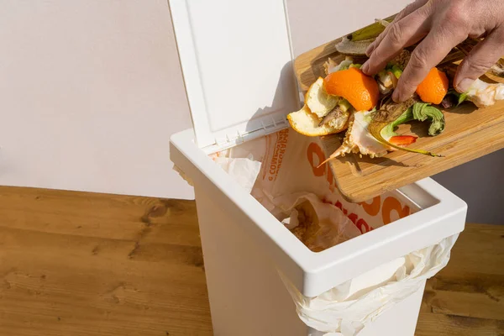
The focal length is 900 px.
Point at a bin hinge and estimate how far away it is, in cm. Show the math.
Position in the image: (248, 135)
Edges: (203, 149), (287, 121)
Size in pixels = sqrt((287 - 203)**2 + (149 - 121)**2) = 89 px
True size ~ 11.0 cm
Depth = focal length * true size / size in pixels = 900 * 11.0 / 89 = 111.2 cm
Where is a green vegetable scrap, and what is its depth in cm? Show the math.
Position in the image: (430, 115)
Edges: (415, 103), (443, 130)
Size in pixels = sqrt((443 - 415)**2 + (130 - 103)**2) = 39 px
True size ~ 4.1 cm
Depth = focal length * true size / size in pixels = 900 * 4.1 / 39 = 94.6 cm
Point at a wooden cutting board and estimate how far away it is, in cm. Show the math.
Position in the image: (403, 165)
Edges: (301, 87), (501, 148)
Size in pixels = sqrt((501 - 301)**2 + (148 - 87)**2) = 209 px
True size ~ 22.0 cm
Depth = focal length * true size / size in pixels = 900 * 22.0 / 209 = 94.7 cm
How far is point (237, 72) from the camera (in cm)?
108.9
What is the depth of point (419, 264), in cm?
95.7
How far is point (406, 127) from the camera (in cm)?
98.7
